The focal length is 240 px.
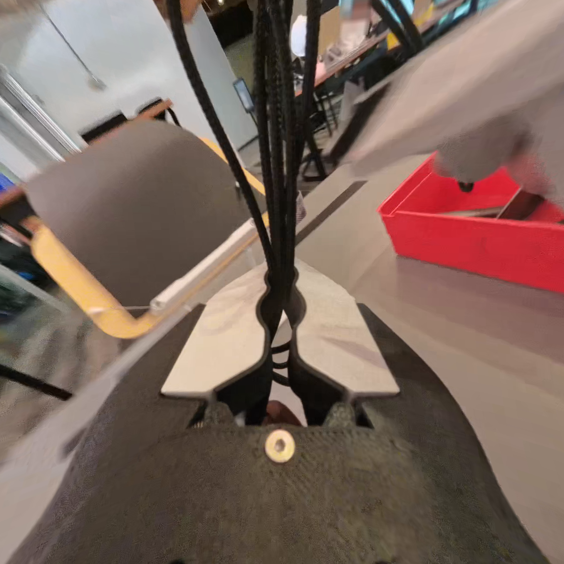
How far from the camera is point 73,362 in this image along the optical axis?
7.561ft

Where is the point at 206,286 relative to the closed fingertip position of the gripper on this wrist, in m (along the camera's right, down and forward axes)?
(-0.221, 0.025, 0.545)

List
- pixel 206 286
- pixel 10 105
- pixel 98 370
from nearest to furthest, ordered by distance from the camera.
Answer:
pixel 206 286 < pixel 98 370 < pixel 10 105

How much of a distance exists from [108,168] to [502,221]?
603 millimetres

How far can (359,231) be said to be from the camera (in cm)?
53.9

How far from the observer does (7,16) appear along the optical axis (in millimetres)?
2728

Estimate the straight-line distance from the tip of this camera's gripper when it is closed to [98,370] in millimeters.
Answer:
2535

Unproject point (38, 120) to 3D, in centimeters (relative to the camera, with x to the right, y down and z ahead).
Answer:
(-313.3, -206.9, 303.9)

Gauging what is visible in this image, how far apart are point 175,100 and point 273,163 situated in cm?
503.3

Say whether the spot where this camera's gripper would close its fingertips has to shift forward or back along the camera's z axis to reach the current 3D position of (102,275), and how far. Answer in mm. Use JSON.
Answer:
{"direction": "forward", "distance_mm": 202}

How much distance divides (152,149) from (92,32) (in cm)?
466.9

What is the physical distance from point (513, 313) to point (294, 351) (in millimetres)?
349

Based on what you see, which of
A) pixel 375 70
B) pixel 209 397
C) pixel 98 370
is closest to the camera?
pixel 209 397

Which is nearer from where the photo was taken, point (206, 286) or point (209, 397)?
point (209, 397)

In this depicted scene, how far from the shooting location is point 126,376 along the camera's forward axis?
6.8 cm

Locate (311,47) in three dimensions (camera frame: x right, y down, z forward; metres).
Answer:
(0.009, -0.072, 0.073)

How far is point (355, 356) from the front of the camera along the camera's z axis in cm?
7.3

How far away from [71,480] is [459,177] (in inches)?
6.74

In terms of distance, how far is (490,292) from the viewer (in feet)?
1.036

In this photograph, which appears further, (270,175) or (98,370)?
(98,370)

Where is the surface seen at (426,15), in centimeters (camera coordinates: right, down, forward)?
(155.9, -287.5, 255.0)

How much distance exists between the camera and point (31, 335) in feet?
11.234

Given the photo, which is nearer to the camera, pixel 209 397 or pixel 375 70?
pixel 209 397

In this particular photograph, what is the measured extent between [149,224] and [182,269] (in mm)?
97

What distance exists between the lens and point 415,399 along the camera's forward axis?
0.061m

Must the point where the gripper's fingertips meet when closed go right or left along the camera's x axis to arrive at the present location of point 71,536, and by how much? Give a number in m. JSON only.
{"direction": "left", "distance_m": 0.035}

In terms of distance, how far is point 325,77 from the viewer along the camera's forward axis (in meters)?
1.874
